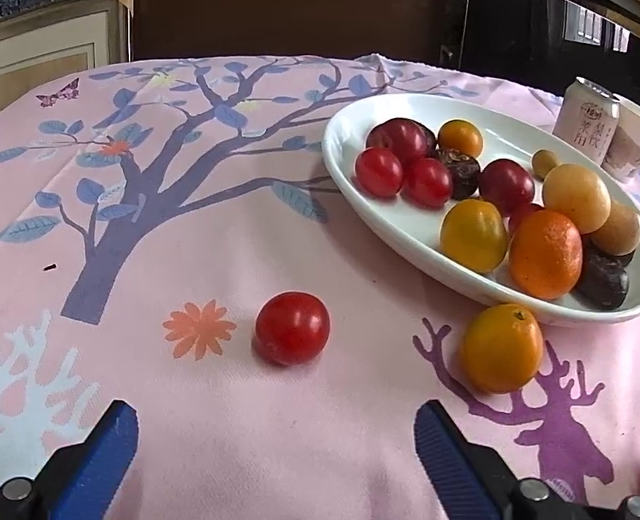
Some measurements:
Prompt: What's the depth to pixel x=395, y=419 in inches?
Response: 6.1

Prompt: Camera distance of pixel x=415, y=313 in inches?
Response: 7.7

Prompt: How much is the distance from pixel x=82, y=362 to pixel x=22, y=137 in inches?
Response: 11.5

Prompt: I want to know how far pixel x=240, y=378 is from the camera. Report lengths in inches.
Response: 6.3

Prompt: Judging by depth only, is pixel x=44, y=264 nearer to the viewer than pixel x=22, y=137? (Y/N)
Response: Y

Prompt: Guess how far pixel x=260, y=389 is from the lens. Report lengths in inches.
Response: 6.2

Prompt: Guess how far pixel x=82, y=362 is from the lens. Report lengths in inches.
Response: 6.1

